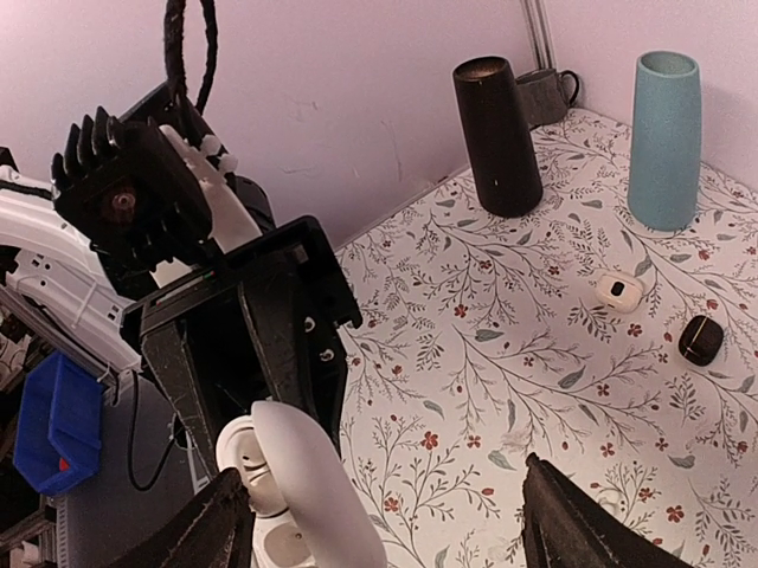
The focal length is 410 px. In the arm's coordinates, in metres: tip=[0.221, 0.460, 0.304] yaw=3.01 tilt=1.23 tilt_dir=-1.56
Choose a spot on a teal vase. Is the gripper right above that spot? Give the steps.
Teal vase: pixel (667, 130)
Spot straight below the gripper: (505, 553)
Error right in the image ≈ 0.274 m
Error up in the image ≈ 0.317 m
Image right, in the arm's axes = (cos(yaw), sin(yaw)) = (cos(3.01), sin(3.01)) = (-0.991, 0.131)
Image up, in the arm's axes = (-sin(yaw), cos(yaw)) = (-0.131, -0.991)
Move = error right × image right + error up × image up = 0.274 × (-0.991, 0.131) + 0.317 × (-0.131, -0.991) = (-0.313, -0.278) m
Target = tip + move = (0.221, 0.460) + (-0.313, -0.278) = (-0.092, 0.182) m
Distance to move = √((-0.313)² + (-0.278)²) = 0.419 m
Lined up (within 0.02 m)? 0.419 ≥ 0.02, so no
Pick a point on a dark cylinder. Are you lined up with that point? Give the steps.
Dark cylinder: pixel (495, 129)
Spot straight below the gripper: (505, 553)
Error right in the image ≈ 0.095 m, after correcting for the viewing angle (in raw pixels, the point is left of the landing spot)
Error up in the image ≈ 0.416 m
Image right, in the arm's axes = (cos(yaw), sin(yaw)) = (cos(3.01), sin(3.01)) = (-0.991, 0.131)
Image up, in the arm's axes = (-sin(yaw), cos(yaw)) = (-0.131, -0.991)
Move = error right × image right + error up × image up = 0.095 × (-0.991, 0.131) + 0.416 × (-0.131, -0.991) = (-0.149, -0.400) m
Target = tip + move = (0.221, 0.460) + (-0.149, -0.400) = (0.072, 0.060) m
Distance to move = √((-0.149)² + (-0.400)²) = 0.427 m
Lined up (within 0.02 m)? 0.427 ≥ 0.02, so no
